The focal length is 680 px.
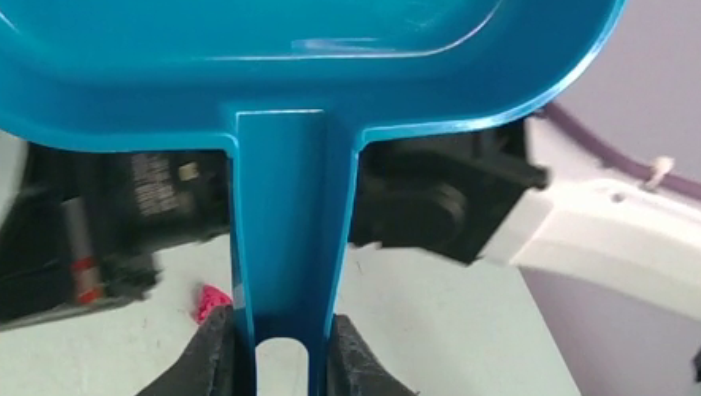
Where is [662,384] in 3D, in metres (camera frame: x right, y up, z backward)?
(0.390, -0.236, -0.872)

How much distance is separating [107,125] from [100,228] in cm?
21.1

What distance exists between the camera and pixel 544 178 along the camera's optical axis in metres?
0.293

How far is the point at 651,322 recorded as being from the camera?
0.880 metres

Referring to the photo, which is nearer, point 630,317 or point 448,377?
point 448,377

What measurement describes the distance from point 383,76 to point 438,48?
1.3 cm

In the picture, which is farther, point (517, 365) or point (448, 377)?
point (517, 365)

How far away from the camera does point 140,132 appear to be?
4.12 inches

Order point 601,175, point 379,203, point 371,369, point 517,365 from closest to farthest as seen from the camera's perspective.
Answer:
point 371,369 → point 379,203 → point 601,175 → point 517,365

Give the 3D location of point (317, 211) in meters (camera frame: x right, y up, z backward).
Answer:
(-0.006, -0.002, -0.120)

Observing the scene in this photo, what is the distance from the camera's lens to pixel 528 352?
85.2 centimetres

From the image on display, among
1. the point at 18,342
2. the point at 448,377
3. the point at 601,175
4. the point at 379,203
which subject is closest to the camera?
the point at 379,203

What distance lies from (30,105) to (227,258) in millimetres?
496

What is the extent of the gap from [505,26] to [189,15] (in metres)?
0.058

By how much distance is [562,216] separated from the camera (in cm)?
29.9

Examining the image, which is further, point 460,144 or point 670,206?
point 670,206

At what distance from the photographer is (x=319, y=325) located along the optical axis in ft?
0.400

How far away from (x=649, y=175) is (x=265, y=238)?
255 mm

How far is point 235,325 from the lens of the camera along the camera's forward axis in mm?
124

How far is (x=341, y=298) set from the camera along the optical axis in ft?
2.193

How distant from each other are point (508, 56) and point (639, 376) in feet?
2.865

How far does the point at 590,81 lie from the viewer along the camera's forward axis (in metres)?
0.934

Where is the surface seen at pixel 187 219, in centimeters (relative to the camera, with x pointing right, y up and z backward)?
(-7.6, -1.0, -31.4)
